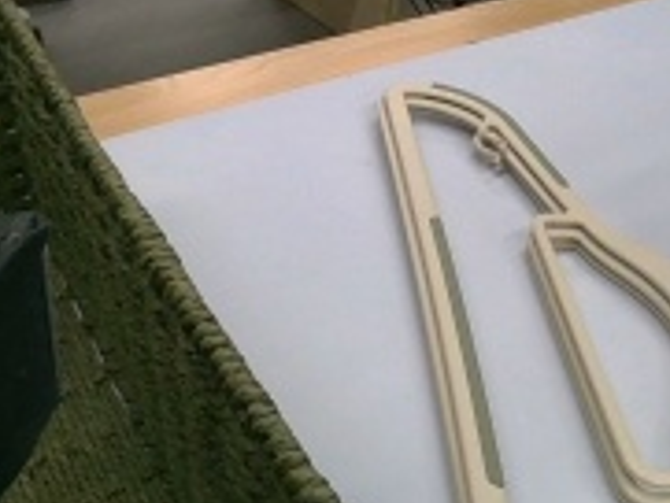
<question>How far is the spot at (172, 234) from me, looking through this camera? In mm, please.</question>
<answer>397 mm.</answer>
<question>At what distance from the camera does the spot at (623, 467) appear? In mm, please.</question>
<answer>294 mm.</answer>
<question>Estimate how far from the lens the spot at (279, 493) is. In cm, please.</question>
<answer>16.0 cm.</answer>
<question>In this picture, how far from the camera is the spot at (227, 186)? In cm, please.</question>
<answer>43.0 cm.</answer>
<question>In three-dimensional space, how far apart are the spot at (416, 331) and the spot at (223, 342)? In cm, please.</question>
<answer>18.3 cm.</answer>
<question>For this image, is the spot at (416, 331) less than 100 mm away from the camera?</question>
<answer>No.</answer>
